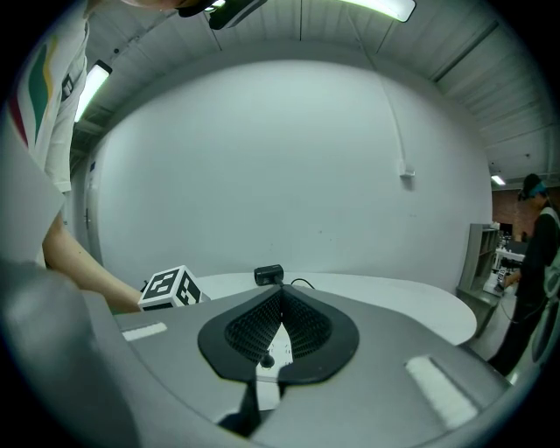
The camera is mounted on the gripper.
Pixel (x=179, y=160) has a depth from the camera of 0.667 meters.
From the viewpoint of this photo, pixel (x=265, y=159) is 0.642 meters away.
distance from pixel (x=179, y=160) to pixel (x=272, y=239) is roughly 0.765 meters
Pixel (x=269, y=165) has a depth from the camera of 0.644 meters.
Relative to the camera, pixel (x=272, y=239) sits at a depth of 0.668 meters.
The 3D distance between pixel (x=334, y=108) and pixel (x=399, y=222) comes to 0.766 meters.
